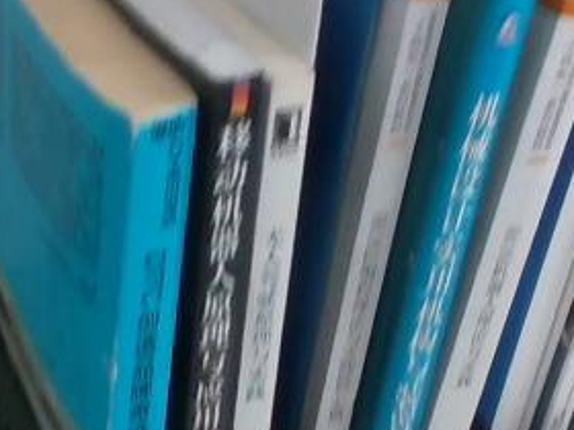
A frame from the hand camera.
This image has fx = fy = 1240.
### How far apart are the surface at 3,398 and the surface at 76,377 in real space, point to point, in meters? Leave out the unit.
0.095

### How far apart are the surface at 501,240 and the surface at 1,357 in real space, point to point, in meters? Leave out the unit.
0.186

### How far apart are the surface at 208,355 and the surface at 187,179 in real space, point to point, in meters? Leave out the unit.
0.060

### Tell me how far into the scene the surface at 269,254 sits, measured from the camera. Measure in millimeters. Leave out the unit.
347

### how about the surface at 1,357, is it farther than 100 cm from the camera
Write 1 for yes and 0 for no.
0

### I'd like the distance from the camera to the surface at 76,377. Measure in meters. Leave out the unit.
0.369

